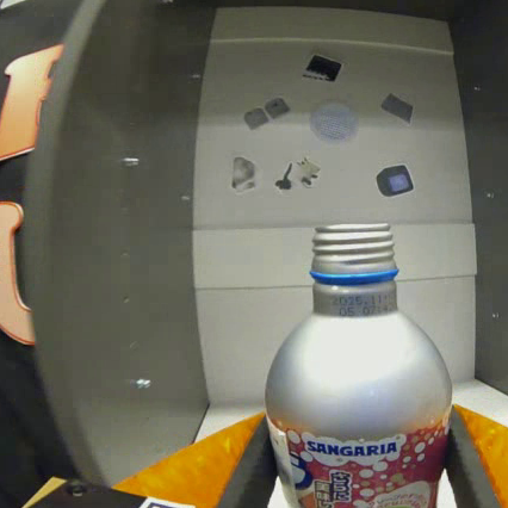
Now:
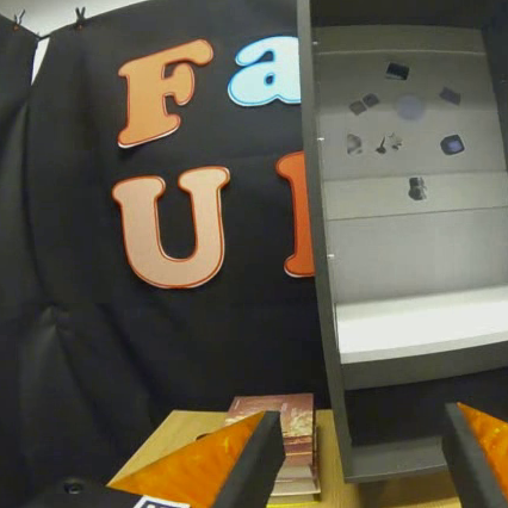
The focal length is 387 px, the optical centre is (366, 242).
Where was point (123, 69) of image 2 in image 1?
[10, 67]
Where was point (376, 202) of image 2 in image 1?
[271, 264]
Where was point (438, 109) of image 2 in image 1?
[377, 126]
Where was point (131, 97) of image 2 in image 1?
[8, 100]
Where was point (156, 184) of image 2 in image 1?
[14, 212]
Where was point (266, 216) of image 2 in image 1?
hidden
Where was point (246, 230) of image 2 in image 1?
hidden
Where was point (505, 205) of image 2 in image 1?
[466, 273]
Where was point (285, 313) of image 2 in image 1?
hidden
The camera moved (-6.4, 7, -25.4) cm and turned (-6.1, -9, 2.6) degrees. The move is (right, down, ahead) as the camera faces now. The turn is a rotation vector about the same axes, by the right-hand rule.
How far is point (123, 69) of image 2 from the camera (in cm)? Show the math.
In image 1: (10, 67)
Lens distortion: too large to triangulate
Depth by eye ≈ 82.7 cm
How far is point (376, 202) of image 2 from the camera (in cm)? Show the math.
In image 1: (271, 264)
Lens distortion: too large to triangulate
Depth by eye ≈ 71.4 cm
